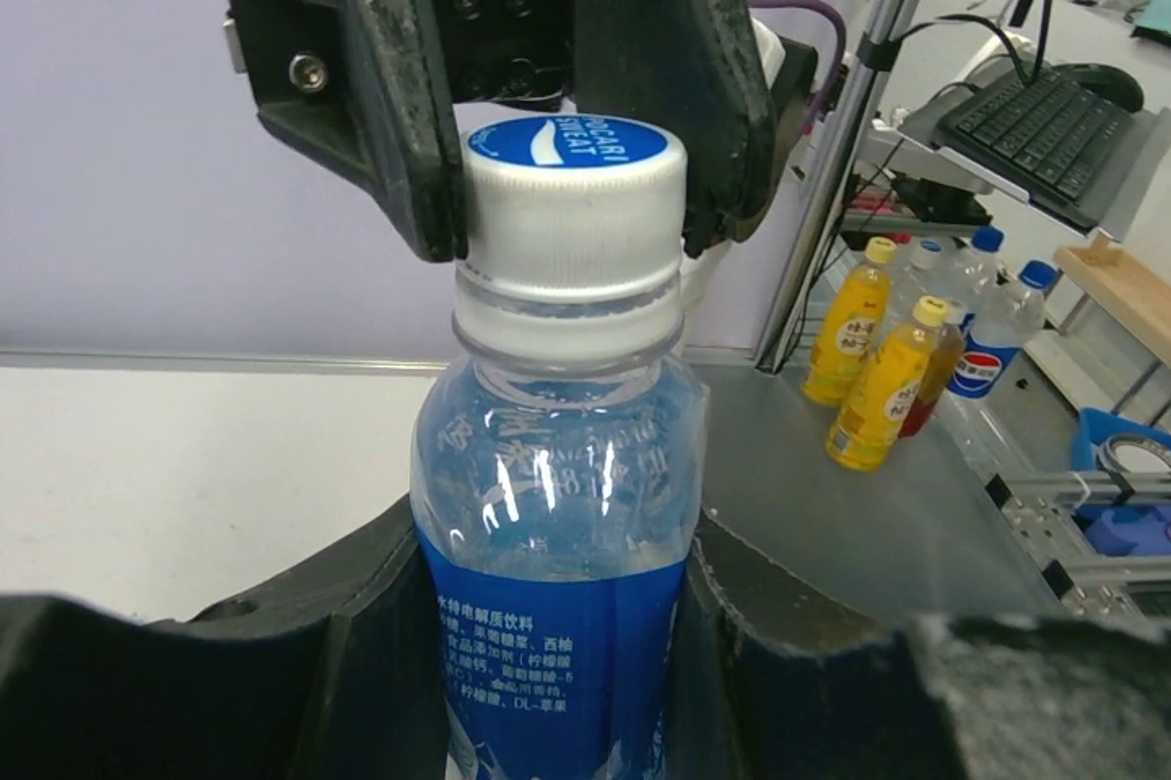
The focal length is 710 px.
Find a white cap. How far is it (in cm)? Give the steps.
Pixel: (568, 299)
Opposite edges: (471, 236), (679, 243)
Span in the image = sqrt((679 - 471)^2 + (243 - 236)^2) = 208 px
Physical span: about 2.5 cm
Depth = focal length * physical span / span in the image = 710 * 2.5 / 208 = 8.5 cm
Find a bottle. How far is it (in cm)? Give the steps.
Pixel: (880, 398)
Opposite edges: (846, 467), (935, 297)
Span in the image = sqrt((935 - 846)^2 + (467 - 297)^2) = 192 px
Physical span: about 21.7 cm
Depth = focal length * physical span / span in the image = 710 * 21.7 / 192 = 80.2 cm
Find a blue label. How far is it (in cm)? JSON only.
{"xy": [568, 138], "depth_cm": 8.6}
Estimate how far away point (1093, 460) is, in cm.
192.9
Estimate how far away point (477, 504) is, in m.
0.09
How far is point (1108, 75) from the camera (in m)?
0.76
